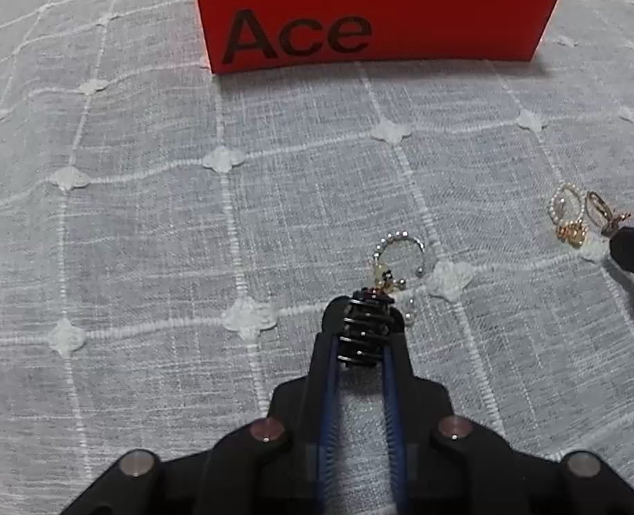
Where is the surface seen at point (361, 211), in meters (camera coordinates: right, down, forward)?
(0.017, -0.017, 0.157)

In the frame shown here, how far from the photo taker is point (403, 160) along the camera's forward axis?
6.57 inches

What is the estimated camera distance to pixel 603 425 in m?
0.116

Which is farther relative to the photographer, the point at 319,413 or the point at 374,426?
the point at 374,426

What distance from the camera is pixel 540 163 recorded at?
167 millimetres

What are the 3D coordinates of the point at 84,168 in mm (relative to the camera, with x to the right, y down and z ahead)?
(-107, -39, 169)

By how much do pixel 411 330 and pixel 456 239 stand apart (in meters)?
0.040

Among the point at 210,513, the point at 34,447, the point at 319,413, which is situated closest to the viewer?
the point at 210,513

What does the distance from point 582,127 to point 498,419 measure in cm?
15.3

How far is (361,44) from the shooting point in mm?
188

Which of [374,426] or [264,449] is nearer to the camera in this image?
[264,449]

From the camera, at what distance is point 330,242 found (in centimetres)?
15.2

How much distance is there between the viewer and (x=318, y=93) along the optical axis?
0.612 feet

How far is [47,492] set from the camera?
0.111 m

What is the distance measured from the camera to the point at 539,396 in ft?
0.404

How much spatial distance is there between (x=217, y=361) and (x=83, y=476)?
0.216ft

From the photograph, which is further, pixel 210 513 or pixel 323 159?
pixel 323 159

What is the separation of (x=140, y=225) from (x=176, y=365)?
5.8 centimetres

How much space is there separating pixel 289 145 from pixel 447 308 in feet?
0.302

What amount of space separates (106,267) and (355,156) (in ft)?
0.354

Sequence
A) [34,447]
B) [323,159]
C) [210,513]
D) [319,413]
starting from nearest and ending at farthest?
[210,513] → [319,413] → [34,447] → [323,159]

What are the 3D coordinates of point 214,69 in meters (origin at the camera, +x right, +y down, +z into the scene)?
(-0.052, -0.091, 0.190)

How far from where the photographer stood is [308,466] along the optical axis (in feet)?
0.238
